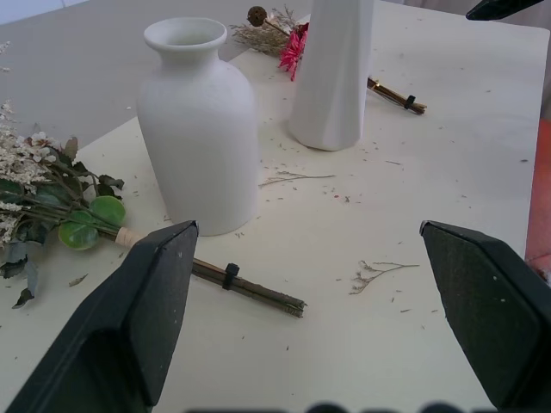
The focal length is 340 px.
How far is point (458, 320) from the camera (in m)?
0.085
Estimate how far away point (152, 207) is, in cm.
27.7
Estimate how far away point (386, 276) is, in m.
0.238
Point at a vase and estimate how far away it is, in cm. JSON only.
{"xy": [195, 101], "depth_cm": 18.5}
